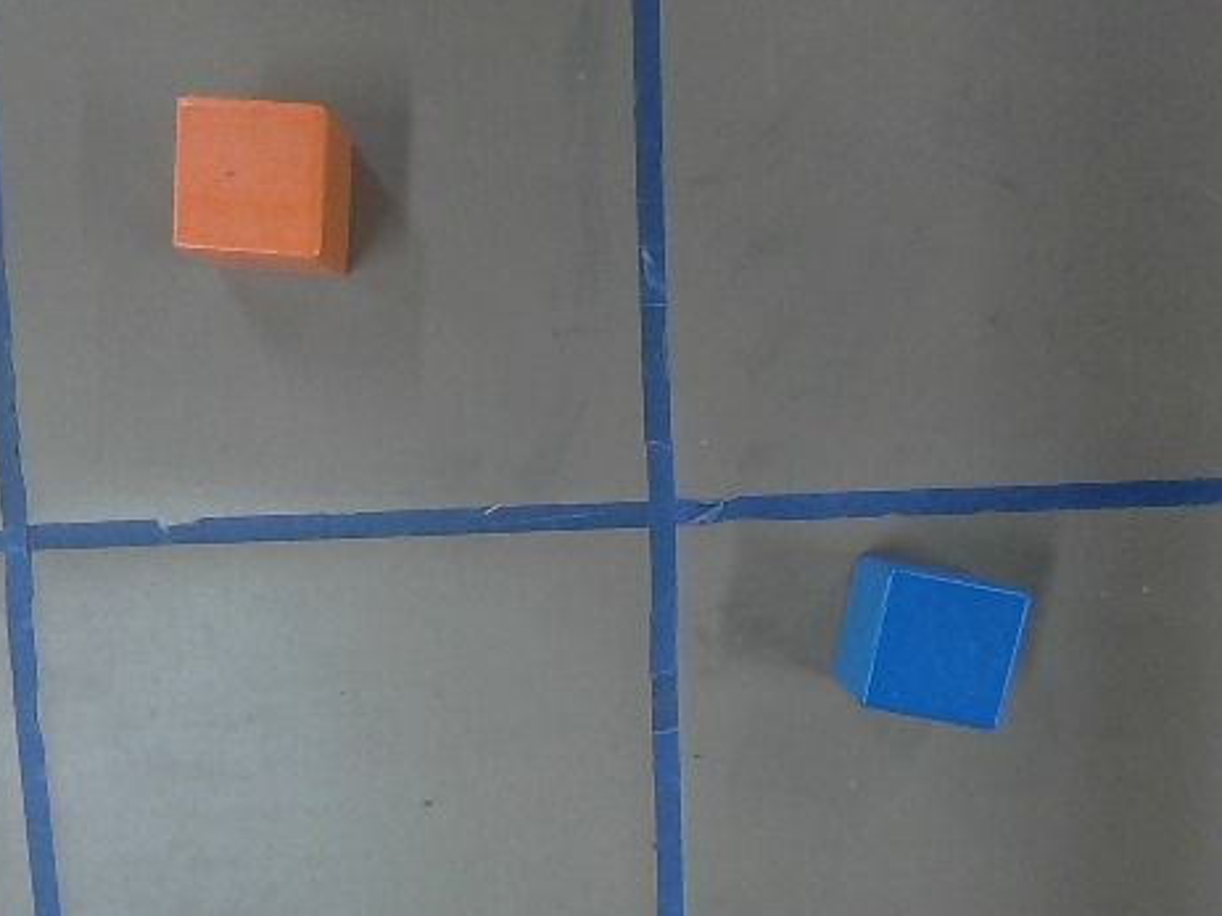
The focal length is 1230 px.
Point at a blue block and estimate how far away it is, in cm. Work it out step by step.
Location: (930, 640)
Endpoints: (842, 626), (1016, 661)
Apparent size = √((1016 − 842)² + (661 − 626)²) = 177 px
Physical size ≈ 6.2 cm
Depth = focal length × physical size / apparent size = 1230 × 6.2 / 177 = 43.1 cm
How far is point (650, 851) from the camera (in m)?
0.48
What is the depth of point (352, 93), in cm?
44.3
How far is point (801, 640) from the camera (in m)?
0.47
